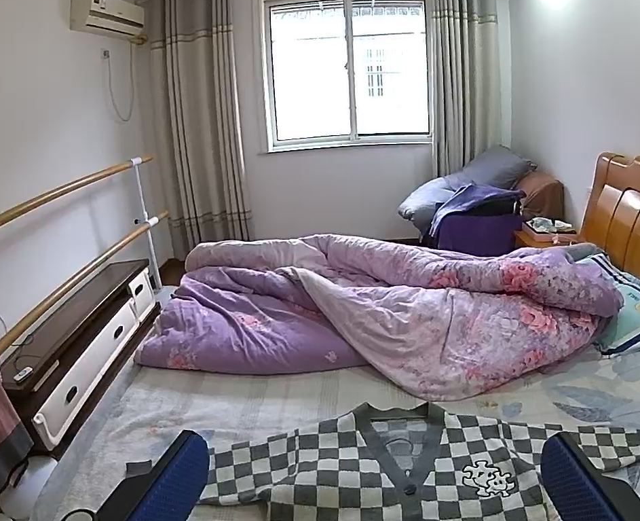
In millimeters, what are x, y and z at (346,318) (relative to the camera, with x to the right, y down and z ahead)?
(82, 182, 1289)

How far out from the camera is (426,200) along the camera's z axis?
2893mm

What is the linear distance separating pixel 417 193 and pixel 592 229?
58.87 inches

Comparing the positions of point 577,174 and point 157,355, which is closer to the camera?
point 157,355

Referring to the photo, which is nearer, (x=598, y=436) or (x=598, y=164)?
(x=598, y=436)

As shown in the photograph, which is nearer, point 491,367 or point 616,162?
point 491,367

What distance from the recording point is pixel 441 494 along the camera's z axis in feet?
2.44

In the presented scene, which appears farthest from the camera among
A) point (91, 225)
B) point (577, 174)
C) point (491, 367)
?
point (91, 225)

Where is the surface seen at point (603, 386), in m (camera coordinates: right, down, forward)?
(0.836, 0.355, 0.977)

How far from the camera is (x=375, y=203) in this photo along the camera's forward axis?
359.8cm

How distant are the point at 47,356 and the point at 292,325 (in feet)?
4.26

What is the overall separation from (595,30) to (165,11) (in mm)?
3215

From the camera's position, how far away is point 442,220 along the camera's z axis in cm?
250.1

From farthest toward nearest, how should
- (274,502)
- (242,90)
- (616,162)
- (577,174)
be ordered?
(242,90) > (577,174) > (616,162) > (274,502)

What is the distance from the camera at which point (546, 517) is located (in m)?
0.62

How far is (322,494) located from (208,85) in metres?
3.30

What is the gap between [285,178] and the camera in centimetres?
359.5

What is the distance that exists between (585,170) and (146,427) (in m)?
2.53

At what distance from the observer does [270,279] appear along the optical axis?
1576mm

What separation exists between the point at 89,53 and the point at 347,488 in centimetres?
313.9

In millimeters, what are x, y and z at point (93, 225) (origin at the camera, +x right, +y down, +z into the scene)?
(-1617, -292, 2648)

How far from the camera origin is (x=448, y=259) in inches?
58.33

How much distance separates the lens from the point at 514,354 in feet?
3.50
